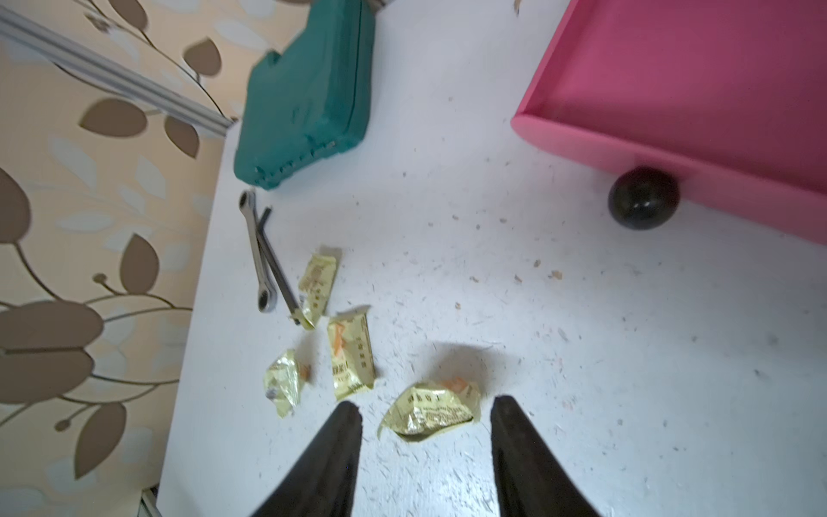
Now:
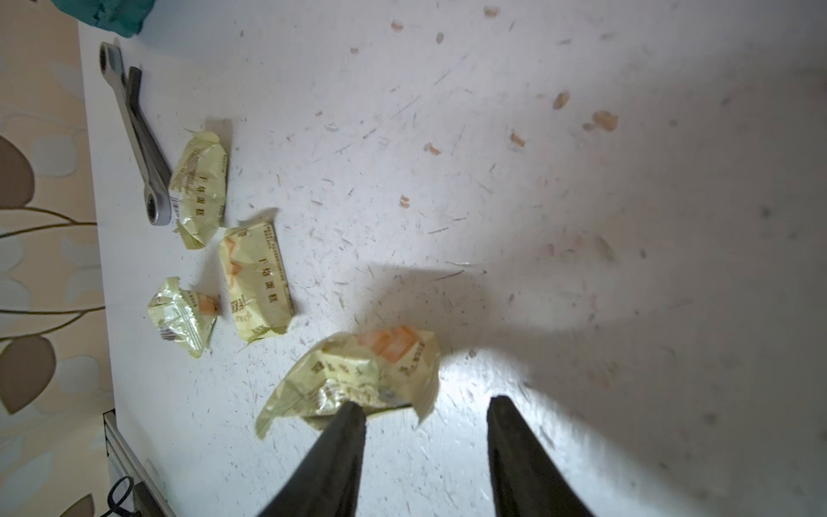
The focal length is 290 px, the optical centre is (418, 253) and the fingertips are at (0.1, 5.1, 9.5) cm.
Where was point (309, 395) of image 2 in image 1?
[404, 417]
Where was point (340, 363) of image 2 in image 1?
[426, 394]
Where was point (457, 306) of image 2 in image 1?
[489, 367]
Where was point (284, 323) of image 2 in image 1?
[371, 382]
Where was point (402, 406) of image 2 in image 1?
[460, 418]
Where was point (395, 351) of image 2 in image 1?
[457, 388]
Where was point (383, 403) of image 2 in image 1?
[449, 420]
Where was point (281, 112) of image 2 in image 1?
[379, 249]
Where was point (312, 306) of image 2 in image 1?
[390, 371]
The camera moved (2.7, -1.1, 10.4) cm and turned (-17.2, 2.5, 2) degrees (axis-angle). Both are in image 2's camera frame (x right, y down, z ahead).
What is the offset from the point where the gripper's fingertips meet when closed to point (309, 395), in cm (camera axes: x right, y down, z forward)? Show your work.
In image 1: (404, 417)
Lens distortion: small
Without the rotation = (404, 417) rotated by (17.2, -2.5, -2) degrees = (397, 317)
Disparity in x = 397 - 309 = 88 px
Pixels from centre = 397 - 418 = -21 px
Depth = (focal length * move right - pixels from centre * move ahead) / disparity = (290 * 2.7 - (-21) * 10.4) / 88 = (783 - (-218.4)) / 88 = 1001.4 / 88 = 11.4 cm
Right of the camera ≈ -4.3 cm
Down from the camera ≈ 5.2 cm
Offset = (right, down, depth) - fingertips = (-4.3, 5.2, 11.4) - (0.1, 5.1, 9.5) = (-4.4, 0.1, 1.9) cm
Would closing now pinch that exact spot? no
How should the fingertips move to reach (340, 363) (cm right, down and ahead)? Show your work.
In image 1: (426, 394)
Lens distortion: small
Without the rotation = (426, 394) rotated by (17.2, -2.5, -2) degrees = (416, 297)
Disparity in x = 416 - 340 = 76 px
Pixels from centre = 416 - 418 = -2 px
Depth = (focal length * move right - pixels from centre * move ahead) / disparity = (290 * 2.7 - (-2) * 10.4) / 76 = (783 - (-20.8)) / 76 = 803.8 / 76 = 10.6 cm
Right of the camera ≈ -2.9 cm
Down from the camera ≈ 3.8 cm
Offset = (right, down, depth) - fingertips = (-2.9, 3.8, 10.6) - (0.1, 5.1, 9.5) = (-3.0, -1.3, 1.1) cm
Would closing now pinch that exact spot? no
